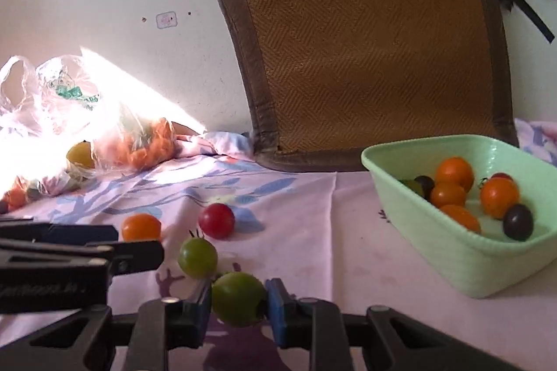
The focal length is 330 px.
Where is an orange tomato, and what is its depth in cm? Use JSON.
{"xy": [455, 170], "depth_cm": 24.2}
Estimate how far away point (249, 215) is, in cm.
29.3
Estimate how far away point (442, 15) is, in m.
0.301
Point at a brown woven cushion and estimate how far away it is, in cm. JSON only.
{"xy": [365, 36], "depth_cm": 35.3}
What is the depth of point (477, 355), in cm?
5.5
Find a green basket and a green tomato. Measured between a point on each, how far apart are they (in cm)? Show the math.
Green basket: pixel (480, 265), depth ≈ 14.0 cm
Green tomato: pixel (236, 292), depth ≈ 13.3 cm
Difference across the image ≈ 13.2 cm
Depth difference = 14.0 − 13.3 = 0.7 cm
Total distance = √(difference across the image² + depth difference²) = √(13.2² + 0.7²) = 13.2 cm
